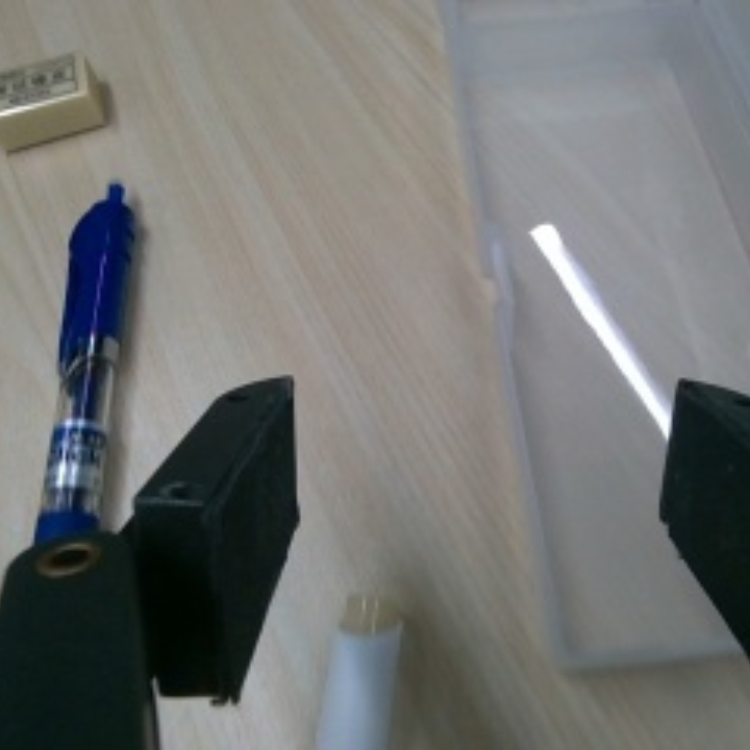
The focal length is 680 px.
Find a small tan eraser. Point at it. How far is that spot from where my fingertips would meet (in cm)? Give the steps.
Where the fingertips would meet: at (467, 427), depth: about 11.2 cm
Small tan eraser: at (42, 101), depth: about 19.7 cm
Ahead = object depth - fingertip depth = 19.7 - 11.2 = 8.5 cm
Right of the fingertips: about -11.8 cm
Down from the fingertips: about -8.9 cm
Total distance = sqrt(ahead^2 + right^2 + down^2) = sqrt(8.5^2 + (-11.8)^2 + (-8.9)^2) = 17.0 cm
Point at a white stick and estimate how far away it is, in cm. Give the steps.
Pixel: (360, 682)
Edge pixels: (328, 669), (396, 678)
Size in the image = sqrt((396 - 328)^2 + (678 - 669)^2) = 69 px
Actual size: about 1.2 cm
Distance from the camera = focal length * actual size / size in the image = 680 * 1.2 / 69 = 11.8 cm
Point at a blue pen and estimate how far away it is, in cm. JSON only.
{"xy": [85, 382], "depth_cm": 15.5}
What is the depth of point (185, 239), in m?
0.186
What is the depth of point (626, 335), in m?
0.163
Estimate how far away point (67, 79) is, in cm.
20.1
